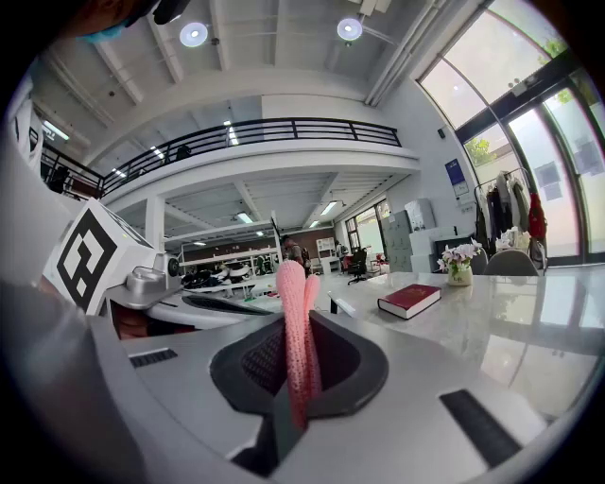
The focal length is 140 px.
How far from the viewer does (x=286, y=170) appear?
2.174 m

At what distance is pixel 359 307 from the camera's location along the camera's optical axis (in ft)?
1.927

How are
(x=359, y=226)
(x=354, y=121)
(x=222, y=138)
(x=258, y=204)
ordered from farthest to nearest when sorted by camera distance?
(x=359, y=226) > (x=258, y=204) > (x=354, y=121) > (x=222, y=138)

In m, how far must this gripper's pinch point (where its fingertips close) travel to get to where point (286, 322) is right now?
0.022

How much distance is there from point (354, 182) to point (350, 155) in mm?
1436

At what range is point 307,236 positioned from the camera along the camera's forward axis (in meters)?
5.838

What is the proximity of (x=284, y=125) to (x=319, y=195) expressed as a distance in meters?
2.096

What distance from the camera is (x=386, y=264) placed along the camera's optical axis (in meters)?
4.363

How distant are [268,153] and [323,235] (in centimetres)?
419.1

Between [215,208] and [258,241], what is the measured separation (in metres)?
2.474

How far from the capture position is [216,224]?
439.0 centimetres

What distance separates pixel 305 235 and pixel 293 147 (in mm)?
4027

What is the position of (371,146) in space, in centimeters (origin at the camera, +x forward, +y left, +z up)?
(229.5, -128.7, 178.9)

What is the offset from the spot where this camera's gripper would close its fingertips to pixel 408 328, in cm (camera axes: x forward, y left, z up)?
(23.2, -32.6, -21.7)

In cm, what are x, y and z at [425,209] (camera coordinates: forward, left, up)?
(252.6, -264.1, 68.0)

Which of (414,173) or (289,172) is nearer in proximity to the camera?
(289,172)

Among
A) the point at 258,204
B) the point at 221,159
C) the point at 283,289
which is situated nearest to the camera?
the point at 283,289

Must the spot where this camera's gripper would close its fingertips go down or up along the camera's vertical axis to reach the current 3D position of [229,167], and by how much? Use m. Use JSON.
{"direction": "up", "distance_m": 1.180}

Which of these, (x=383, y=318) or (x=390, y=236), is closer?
(x=383, y=318)

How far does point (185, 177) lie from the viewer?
1.794 metres

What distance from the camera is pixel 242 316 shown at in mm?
98

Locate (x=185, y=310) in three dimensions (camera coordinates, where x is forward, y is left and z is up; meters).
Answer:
(0.077, 0.084, -0.049)

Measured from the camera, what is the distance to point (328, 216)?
5.233 metres

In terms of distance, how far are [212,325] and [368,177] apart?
4.121m

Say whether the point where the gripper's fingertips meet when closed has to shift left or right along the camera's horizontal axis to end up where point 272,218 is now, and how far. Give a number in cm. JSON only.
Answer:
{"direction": "left", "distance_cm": 46.3}

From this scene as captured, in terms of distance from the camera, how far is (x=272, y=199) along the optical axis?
382.3 cm

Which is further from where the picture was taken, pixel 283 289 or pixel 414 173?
pixel 414 173
